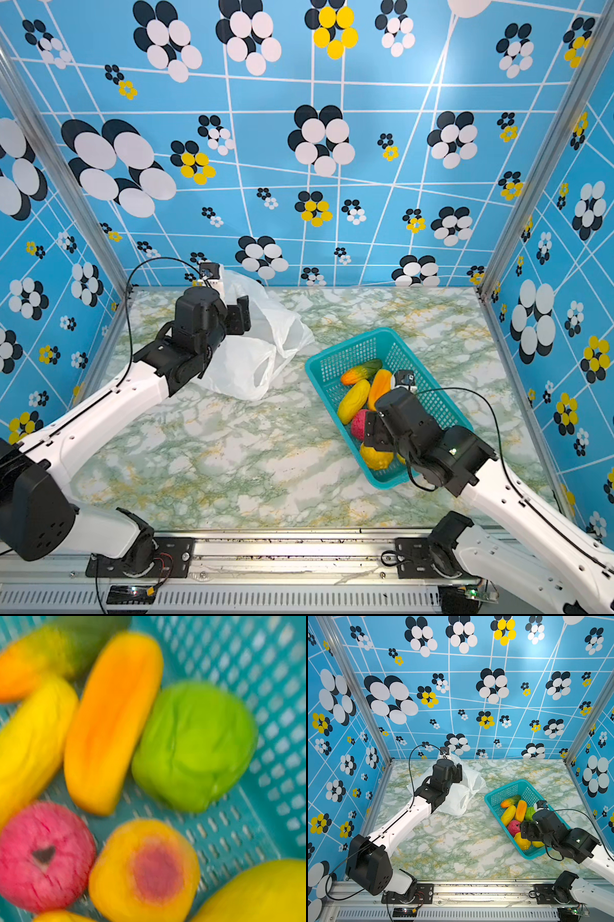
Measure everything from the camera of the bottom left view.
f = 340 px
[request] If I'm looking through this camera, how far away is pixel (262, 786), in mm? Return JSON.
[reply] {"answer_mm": 264}
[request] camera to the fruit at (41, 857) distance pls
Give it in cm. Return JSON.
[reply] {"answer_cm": 18.1}
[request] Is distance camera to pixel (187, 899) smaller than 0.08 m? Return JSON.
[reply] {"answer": false}
